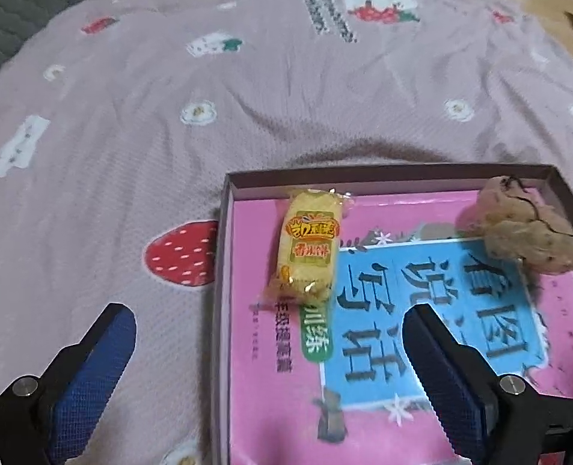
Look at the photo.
closer: pixel (356, 19) or pixel (61, 92): Pixel (61, 92).
pixel (27, 112) distance from viewpoint: 359 mm.
which farther pixel (233, 303) vs pixel (473, 438): Pixel (233, 303).
